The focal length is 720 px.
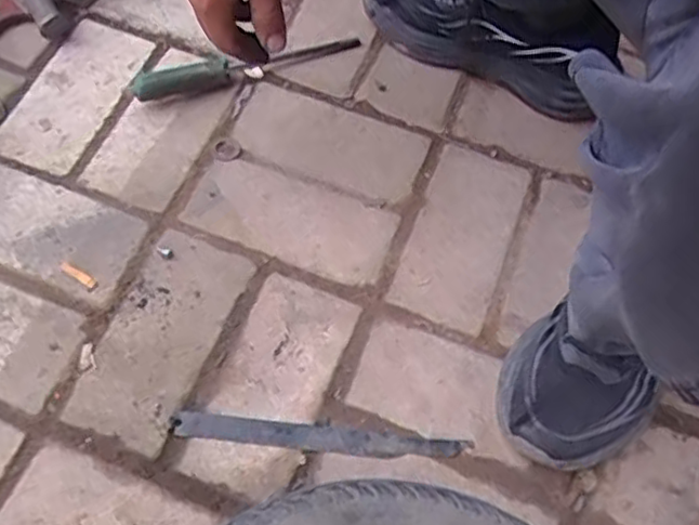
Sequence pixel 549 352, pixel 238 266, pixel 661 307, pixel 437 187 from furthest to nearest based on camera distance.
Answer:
pixel 437 187 > pixel 238 266 > pixel 549 352 > pixel 661 307

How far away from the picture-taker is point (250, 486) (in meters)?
0.53

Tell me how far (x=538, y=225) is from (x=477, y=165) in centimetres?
8.2

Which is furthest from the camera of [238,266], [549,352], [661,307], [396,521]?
[238,266]

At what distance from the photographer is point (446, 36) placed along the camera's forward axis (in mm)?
719

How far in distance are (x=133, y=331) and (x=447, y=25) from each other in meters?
0.42

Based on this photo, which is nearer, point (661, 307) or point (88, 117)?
point (661, 307)

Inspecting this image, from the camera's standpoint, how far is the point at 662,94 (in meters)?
0.23

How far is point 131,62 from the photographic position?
2.318ft

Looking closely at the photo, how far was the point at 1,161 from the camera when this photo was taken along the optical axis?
629 millimetres

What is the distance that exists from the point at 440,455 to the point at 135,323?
0.27 meters

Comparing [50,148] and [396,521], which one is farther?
[50,148]

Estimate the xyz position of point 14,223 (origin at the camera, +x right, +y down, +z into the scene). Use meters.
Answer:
(-0.289, -0.034, 0.604)

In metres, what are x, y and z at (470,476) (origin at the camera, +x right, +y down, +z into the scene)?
(0.092, 0.164, 0.551)

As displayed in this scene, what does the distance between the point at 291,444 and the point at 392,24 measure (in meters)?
0.44

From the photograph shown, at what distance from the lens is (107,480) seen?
520mm

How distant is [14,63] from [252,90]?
229mm

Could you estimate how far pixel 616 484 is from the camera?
1.841ft

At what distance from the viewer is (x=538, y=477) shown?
1.825ft

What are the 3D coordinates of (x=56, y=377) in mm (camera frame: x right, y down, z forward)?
(-231, 90, 551)

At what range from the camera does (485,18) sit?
67.4 centimetres

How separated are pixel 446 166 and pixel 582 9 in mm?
178

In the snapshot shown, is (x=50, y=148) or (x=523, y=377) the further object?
(x=50, y=148)
